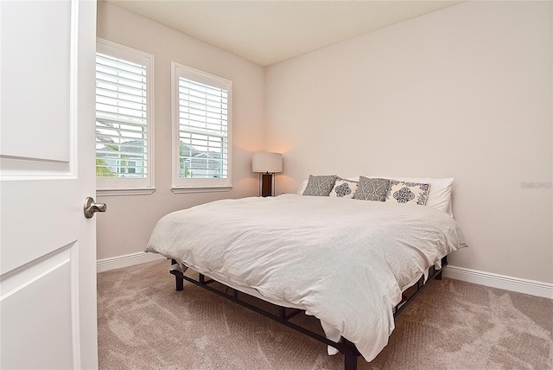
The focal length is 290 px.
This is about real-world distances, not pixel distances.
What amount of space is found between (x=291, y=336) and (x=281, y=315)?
244mm

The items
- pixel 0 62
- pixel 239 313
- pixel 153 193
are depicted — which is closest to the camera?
pixel 0 62

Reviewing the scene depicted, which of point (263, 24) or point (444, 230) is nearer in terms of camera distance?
point (444, 230)

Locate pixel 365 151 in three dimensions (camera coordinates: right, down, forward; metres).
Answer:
(1.08, -0.40, 3.50)

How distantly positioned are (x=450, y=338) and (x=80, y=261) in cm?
198

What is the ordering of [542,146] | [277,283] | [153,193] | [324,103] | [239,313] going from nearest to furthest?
[277,283] < [239,313] < [542,146] < [153,193] < [324,103]

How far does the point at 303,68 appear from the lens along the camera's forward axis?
409 centimetres

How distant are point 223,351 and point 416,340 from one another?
1126mm

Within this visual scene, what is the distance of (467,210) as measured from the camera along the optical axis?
2824 millimetres

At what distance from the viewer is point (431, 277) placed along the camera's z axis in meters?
2.34

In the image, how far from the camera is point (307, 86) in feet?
13.3

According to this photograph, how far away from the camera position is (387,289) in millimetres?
1282

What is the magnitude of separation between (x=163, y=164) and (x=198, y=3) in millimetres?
1725

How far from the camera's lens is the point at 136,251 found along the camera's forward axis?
10.4 feet

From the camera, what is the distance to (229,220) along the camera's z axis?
1.89 meters

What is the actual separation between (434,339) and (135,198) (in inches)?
116

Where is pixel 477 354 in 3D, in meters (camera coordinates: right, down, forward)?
(1.10, 0.93, 1.59)

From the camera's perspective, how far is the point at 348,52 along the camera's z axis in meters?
3.64

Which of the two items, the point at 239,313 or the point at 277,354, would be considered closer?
the point at 277,354

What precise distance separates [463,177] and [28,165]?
323cm

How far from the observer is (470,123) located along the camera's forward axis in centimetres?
278

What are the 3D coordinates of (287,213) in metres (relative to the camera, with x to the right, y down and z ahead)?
(0.08, 0.20, 2.11)

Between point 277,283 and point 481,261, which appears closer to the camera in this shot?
point 277,283
